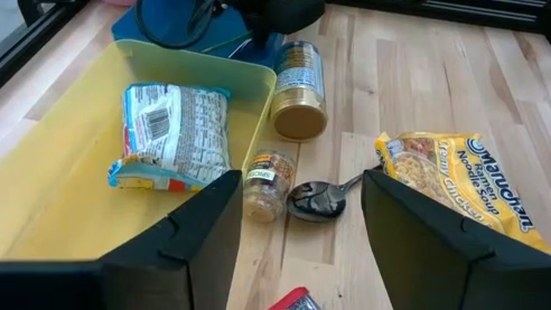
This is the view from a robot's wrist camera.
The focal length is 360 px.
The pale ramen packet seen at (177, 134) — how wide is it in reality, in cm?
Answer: 9.7 centimeters.
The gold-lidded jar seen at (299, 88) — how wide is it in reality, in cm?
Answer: 5.2 centimeters.
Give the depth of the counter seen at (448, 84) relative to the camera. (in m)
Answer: 0.484 meters.
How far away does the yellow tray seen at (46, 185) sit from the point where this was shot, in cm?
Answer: 33.4 centimeters.
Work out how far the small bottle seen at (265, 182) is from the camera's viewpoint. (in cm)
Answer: 31.5 centimeters.
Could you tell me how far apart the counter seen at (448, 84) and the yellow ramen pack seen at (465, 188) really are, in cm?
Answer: 20.2 centimeters.
